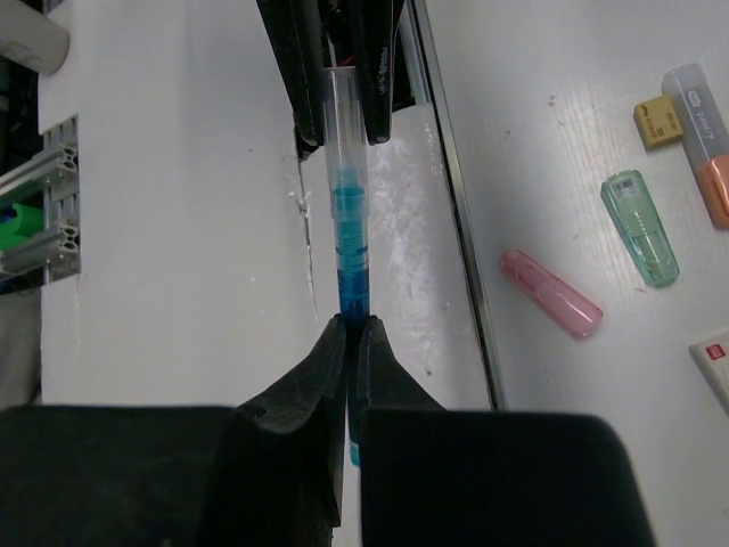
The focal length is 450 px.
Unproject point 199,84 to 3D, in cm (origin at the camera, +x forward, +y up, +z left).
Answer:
(54.4, 22.7, 21.4)

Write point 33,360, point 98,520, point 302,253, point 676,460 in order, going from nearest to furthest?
1. point 98,520
2. point 676,460
3. point 302,253
4. point 33,360

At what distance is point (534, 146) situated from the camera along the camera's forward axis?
1.186ft

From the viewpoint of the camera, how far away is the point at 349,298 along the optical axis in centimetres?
13.8

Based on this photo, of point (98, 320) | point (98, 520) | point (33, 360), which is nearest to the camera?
point (98, 520)

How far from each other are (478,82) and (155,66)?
440 millimetres

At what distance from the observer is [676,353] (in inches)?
11.90

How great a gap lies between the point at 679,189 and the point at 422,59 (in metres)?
0.244

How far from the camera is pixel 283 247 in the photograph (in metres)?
0.461

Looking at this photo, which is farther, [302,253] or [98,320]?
[98,320]

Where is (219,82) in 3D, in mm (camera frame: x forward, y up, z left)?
(531, 224, 185)

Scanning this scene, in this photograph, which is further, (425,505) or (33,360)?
(33,360)

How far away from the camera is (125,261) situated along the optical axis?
0.561 metres

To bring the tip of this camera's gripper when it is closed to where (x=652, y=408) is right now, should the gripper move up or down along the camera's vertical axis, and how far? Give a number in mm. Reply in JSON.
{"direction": "down", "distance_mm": 76}

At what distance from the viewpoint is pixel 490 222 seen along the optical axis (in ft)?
1.213

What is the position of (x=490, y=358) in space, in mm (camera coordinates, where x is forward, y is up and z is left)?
(355, -70, -92)

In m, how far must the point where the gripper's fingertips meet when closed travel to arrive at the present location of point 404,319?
0.243

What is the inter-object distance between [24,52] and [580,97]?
29.61 inches

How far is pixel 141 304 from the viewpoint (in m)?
0.538

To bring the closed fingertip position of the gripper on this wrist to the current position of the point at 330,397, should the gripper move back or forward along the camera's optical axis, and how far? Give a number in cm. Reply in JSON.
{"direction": "back", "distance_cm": 6.6}

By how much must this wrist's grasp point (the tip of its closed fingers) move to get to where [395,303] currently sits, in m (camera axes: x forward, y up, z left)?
(0.246, -0.010, -0.025)

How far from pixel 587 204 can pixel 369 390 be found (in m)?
0.310

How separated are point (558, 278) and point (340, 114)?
268 mm

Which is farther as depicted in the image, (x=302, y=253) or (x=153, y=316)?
(x=153, y=316)

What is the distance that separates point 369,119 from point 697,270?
0.295 meters

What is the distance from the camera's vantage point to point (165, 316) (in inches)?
20.41

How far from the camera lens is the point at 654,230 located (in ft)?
1.012
